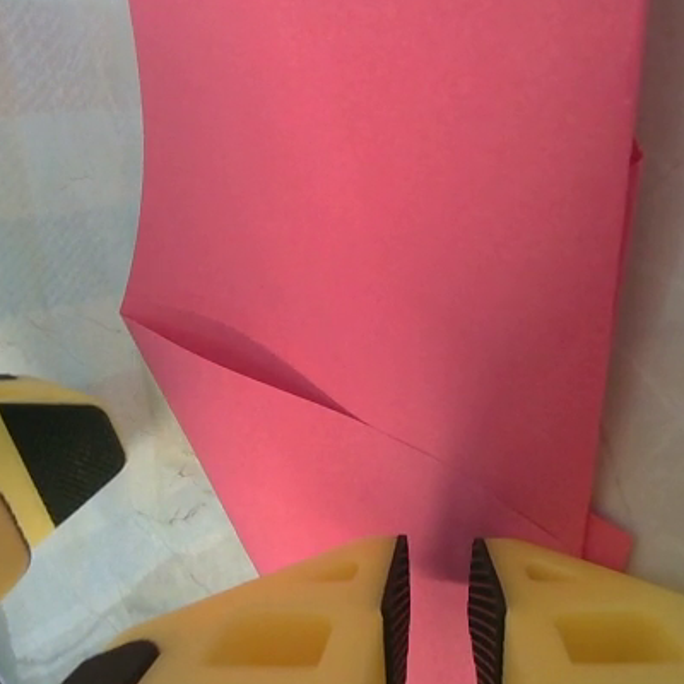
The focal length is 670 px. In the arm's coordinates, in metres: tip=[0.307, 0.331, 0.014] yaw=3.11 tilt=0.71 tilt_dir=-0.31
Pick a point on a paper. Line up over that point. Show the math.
Paper: pixel (390, 89)
Going straight down, the gripper lands at: (459, 556)
Gap right in the picture: about -0.008 m
Gap up in the picture: about 0.064 m
Picture right, in the arm's axes = (cos(yaw), sin(yaw)) = (cos(3.11), sin(3.11)) = (-1.000, 0.032)
Picture up, in the arm's axes = (-sin(yaw), cos(yaw)) = (-0.032, -1.000)
Move = gap right * picture right + gap up * picture up = -0.008 * (-1.000, 0.032) + 0.064 * (-0.032, -1.000) = (0.006, -0.064) m
Target = tip + move = (0.307, 0.331) + (0.006, -0.064) = (0.313, 0.267) m
Length of the move = sqrt(0.006^2 + (-0.064)^2) = 0.064 m
Lined up to begin with (within 0.02 m)? 0.064 >= 0.02, so no
